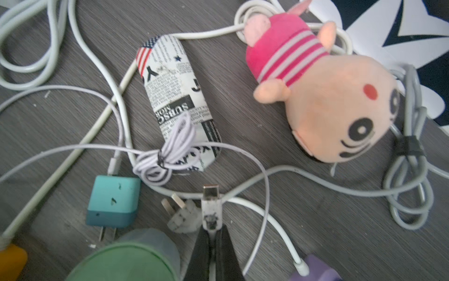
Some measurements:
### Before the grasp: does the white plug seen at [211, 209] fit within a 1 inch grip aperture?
yes

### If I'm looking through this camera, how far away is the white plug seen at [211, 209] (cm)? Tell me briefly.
The white plug seen at [211, 209] has a depth from the camera of 7.7 centimeters.

